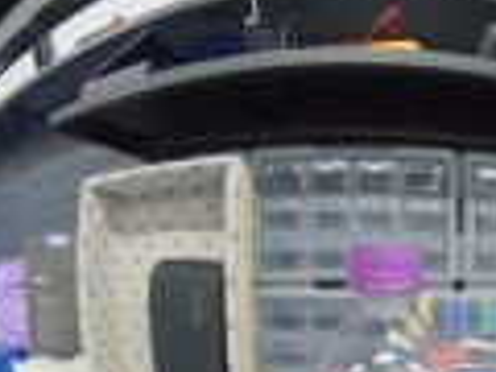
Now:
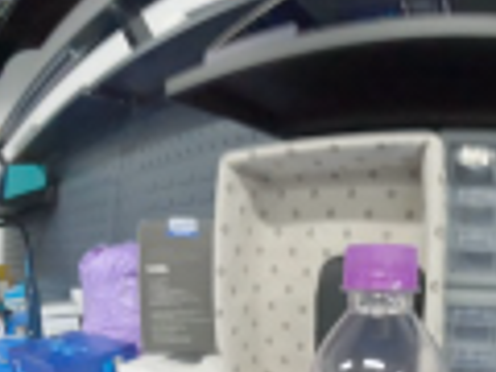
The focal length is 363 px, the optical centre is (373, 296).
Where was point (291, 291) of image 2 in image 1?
[137, 294]
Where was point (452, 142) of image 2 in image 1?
[263, 158]
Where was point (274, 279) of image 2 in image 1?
[125, 284]
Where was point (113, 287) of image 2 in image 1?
[8, 297]
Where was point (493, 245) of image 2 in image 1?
[296, 246]
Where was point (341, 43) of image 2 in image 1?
[169, 83]
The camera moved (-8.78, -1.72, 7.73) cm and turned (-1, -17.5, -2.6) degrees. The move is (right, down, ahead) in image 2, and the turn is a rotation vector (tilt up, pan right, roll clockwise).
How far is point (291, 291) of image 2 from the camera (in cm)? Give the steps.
Same point in image 1: (137, 294)
Lens distortion: too large to triangulate
Estimated depth ≈ 44.7 cm
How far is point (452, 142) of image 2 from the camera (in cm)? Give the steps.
Same point in image 1: (263, 158)
Lens distortion: too large to triangulate
Estimated depth ≈ 38.0 cm
